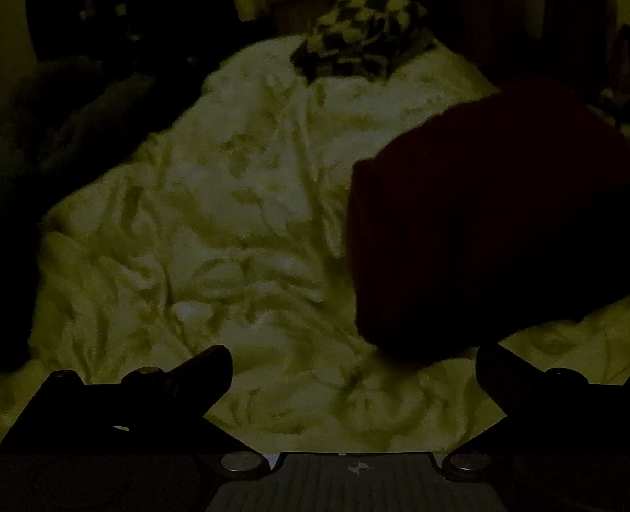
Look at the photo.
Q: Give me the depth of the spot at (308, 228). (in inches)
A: It's roughly 15.8 in from the lens.
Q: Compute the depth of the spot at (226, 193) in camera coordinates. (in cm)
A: 45.3 cm or so.
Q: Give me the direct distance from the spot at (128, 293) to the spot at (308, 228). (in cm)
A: approx 21.3 cm
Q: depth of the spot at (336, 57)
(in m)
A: It's about 0.667 m away.
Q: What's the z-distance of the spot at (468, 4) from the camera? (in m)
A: About 1.525 m from the camera.
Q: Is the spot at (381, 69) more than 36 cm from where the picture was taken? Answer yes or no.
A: Yes.
